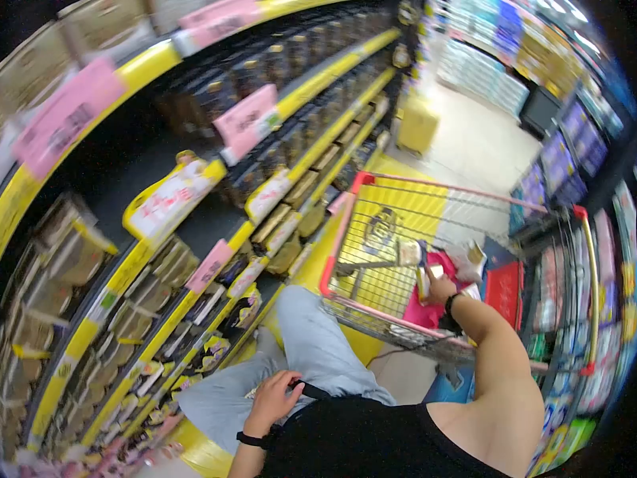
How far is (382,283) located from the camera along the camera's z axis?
79.4 cm

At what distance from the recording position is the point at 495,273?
26.02 inches

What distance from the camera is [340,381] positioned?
1.663 ft

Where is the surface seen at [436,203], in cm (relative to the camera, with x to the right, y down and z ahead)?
(85.9, -24.6, 161.3)

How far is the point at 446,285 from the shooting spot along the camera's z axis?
628mm

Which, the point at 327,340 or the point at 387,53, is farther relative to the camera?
the point at 387,53

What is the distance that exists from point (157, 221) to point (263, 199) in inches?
12.82

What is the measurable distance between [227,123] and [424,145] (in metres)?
1.49

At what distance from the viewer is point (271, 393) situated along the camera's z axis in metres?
0.42

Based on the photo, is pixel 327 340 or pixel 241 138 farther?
pixel 327 340

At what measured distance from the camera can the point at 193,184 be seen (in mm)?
385

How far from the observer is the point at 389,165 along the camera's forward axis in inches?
60.06

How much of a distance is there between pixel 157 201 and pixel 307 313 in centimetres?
48.2

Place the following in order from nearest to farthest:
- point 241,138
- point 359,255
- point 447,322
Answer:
point 241,138 < point 447,322 < point 359,255

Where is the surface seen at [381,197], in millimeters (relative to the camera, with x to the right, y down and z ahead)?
(401, -255, 1482)

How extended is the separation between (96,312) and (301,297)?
1.749 ft

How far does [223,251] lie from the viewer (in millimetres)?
588

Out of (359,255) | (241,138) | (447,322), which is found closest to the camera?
(241,138)

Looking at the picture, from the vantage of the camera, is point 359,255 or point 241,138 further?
point 359,255

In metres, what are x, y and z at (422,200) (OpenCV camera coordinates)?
(0.720, -0.255, 1.554)

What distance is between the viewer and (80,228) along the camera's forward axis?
215 millimetres

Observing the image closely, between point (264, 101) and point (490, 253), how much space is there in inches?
56.44

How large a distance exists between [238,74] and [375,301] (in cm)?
72.5
